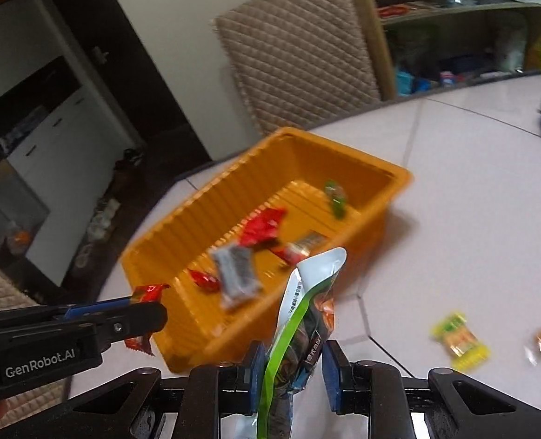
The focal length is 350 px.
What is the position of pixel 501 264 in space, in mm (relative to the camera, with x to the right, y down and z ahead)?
(214, 36, 270)

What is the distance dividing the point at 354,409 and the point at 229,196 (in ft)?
1.214

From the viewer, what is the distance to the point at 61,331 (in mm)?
121

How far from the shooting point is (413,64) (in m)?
1.157

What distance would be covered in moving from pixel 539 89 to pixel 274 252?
537 millimetres

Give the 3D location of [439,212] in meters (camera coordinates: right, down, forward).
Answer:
(0.181, -0.011, 0.343)

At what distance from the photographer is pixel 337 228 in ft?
1.250

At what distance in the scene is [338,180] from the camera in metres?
0.396

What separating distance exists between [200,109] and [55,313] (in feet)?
4.416

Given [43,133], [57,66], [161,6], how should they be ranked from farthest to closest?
[57,66]
[43,133]
[161,6]

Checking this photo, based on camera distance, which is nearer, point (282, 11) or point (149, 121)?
point (282, 11)

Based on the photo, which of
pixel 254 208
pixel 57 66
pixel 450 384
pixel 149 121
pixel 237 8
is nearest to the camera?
pixel 450 384

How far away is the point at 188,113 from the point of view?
4.647 ft

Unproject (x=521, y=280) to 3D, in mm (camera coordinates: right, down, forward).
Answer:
(225, 48, 248)

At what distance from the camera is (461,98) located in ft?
1.596

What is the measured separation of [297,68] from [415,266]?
3.000 feet

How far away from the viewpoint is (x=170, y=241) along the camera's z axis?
0.419 meters

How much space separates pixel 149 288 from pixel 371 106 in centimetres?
49.4

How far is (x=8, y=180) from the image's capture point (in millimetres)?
1764

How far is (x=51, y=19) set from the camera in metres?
2.177

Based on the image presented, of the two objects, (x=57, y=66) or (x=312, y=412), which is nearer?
(x=312, y=412)

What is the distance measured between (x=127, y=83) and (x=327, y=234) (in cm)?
299.0
